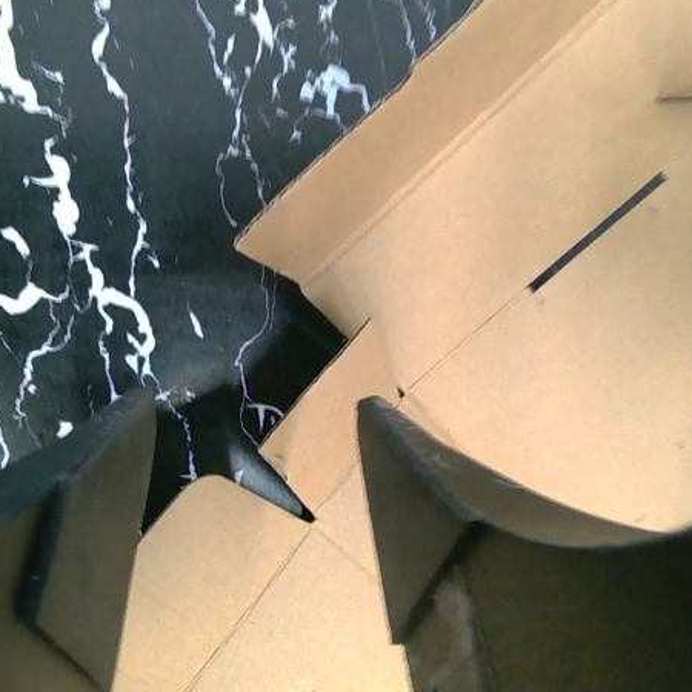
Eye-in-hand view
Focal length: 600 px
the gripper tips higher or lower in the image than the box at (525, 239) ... lower
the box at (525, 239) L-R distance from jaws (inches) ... right by 4
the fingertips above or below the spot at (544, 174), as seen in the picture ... below
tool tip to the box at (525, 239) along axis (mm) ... 78
